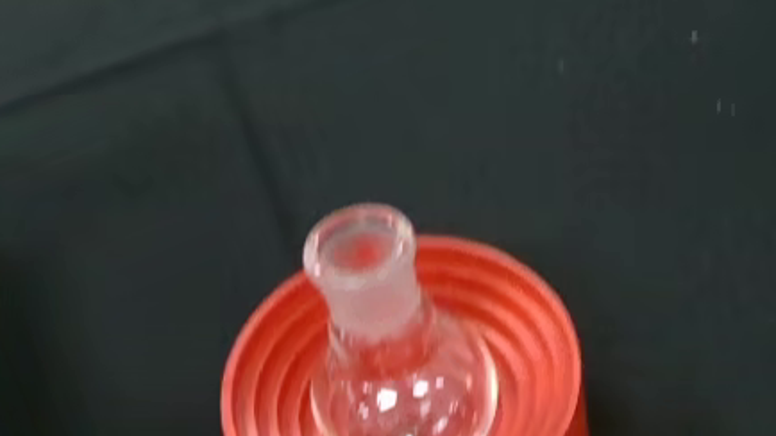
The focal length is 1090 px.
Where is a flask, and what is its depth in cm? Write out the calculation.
Position in the image: (392, 381)
Edges: (328, 345), (480, 337)
Size in pixels = √((480 - 328)² + (345 - 337)²) = 152 px
True size ≈ 4.1 cm
Depth = focal length · true size / size in pixels = 1090 · 4.1 / 152 = 29.4 cm
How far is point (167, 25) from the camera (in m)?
0.518
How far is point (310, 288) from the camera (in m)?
0.314
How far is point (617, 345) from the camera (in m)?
0.334
